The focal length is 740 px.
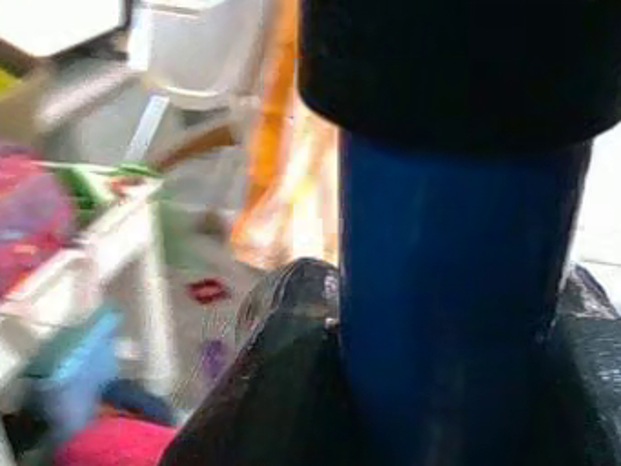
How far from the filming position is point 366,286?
0.210 ft

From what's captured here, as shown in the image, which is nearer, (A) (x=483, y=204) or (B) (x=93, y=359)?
(A) (x=483, y=204)

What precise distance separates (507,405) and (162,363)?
1228 millimetres

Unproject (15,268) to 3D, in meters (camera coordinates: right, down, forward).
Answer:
(-0.341, 0.042, 0.874)

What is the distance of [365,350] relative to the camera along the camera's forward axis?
0.067 metres

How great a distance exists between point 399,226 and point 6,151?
3.125 feet

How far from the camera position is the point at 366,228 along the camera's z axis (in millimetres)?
61

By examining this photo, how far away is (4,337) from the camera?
0.854m

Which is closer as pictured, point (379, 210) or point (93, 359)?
point (379, 210)

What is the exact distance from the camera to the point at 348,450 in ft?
0.235

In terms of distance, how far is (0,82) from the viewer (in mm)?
1058

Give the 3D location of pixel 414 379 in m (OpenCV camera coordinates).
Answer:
(0.009, 0.013, 0.066)

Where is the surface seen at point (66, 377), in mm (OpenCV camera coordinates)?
(-349, 209, 1074)

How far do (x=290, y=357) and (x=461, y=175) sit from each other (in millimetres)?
25

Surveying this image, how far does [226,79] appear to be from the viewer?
1097 mm

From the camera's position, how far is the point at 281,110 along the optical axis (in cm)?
106.8

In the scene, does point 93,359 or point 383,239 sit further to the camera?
point 93,359

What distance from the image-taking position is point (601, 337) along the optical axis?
2.72 inches
